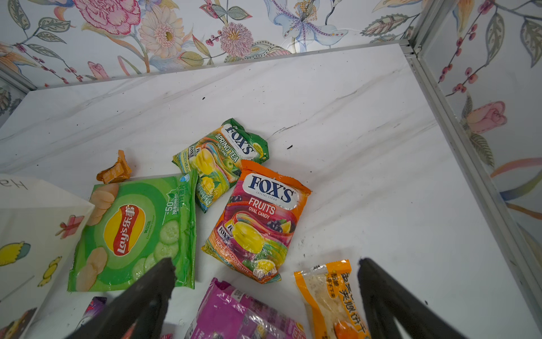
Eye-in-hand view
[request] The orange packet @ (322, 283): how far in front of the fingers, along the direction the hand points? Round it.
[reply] 4 in
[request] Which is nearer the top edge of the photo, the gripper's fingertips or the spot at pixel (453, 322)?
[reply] the gripper's fingertips
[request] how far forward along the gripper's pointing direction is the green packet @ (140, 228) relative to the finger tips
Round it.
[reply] 7 in
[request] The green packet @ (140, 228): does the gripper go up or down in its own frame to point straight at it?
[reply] down
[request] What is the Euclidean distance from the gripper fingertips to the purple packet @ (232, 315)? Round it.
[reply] 6 in
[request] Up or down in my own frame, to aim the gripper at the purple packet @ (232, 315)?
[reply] down
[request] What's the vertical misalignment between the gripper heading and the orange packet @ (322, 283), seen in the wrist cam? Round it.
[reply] 6 in down
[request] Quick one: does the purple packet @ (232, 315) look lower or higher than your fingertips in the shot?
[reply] lower
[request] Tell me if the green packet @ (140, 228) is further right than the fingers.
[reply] no
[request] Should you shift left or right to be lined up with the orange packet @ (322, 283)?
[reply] right
